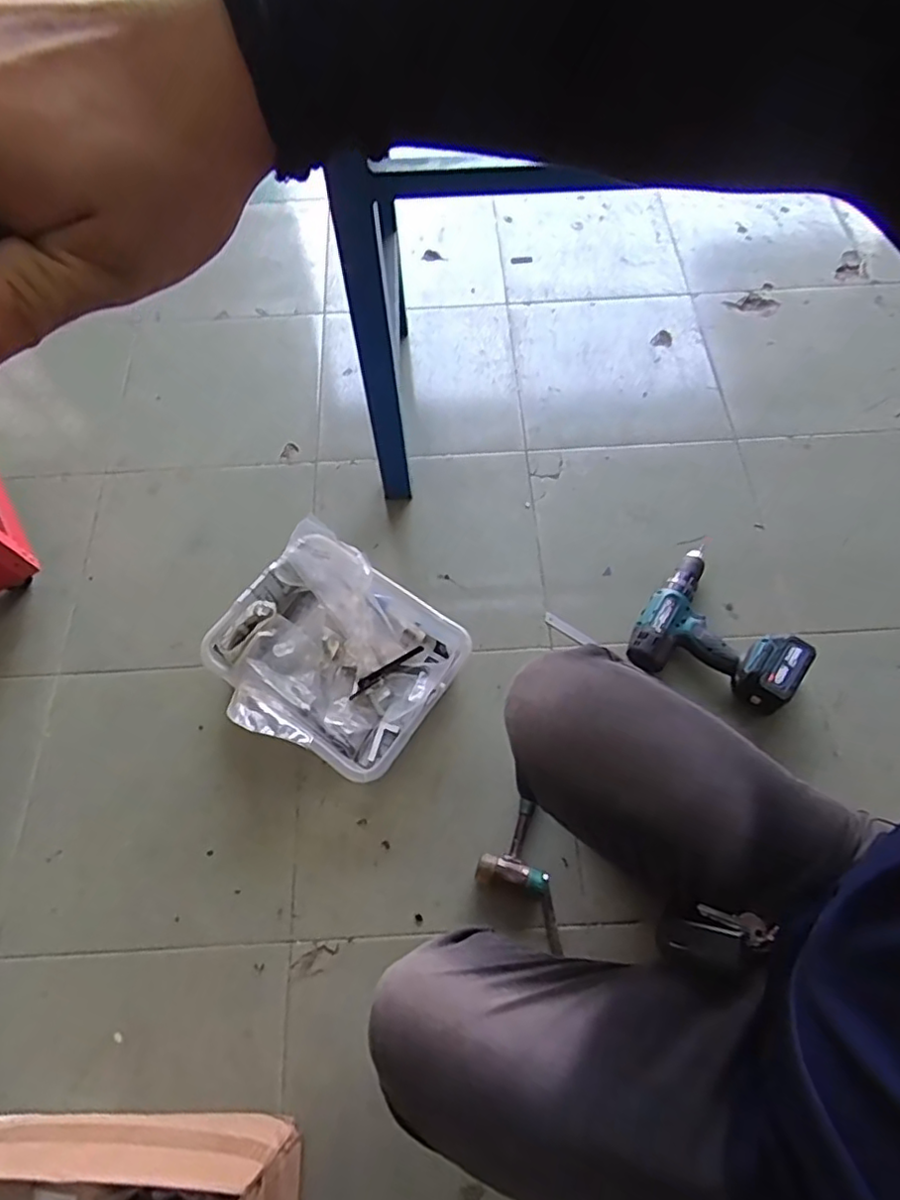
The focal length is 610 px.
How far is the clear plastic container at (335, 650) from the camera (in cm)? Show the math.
Endpoints: (238, 597), (417, 729)
Physical size ≈ 34.8 cm
Size in pixels = √((417 − 238)² + (729 − 597)²) = 222 px
Depth = focal length × physical size / size in pixels = 610 × 34.8 / 222 = 95.6 cm
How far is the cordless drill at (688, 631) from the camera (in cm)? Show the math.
Endpoints: (654, 591), (787, 703)
Physical size ≈ 27.8 cm
Size in pixels = √((787 − 654)² + (703 − 591)²) = 174 px
Depth = focal length × physical size / size in pixels = 610 × 27.8 / 174 = 97.5 cm
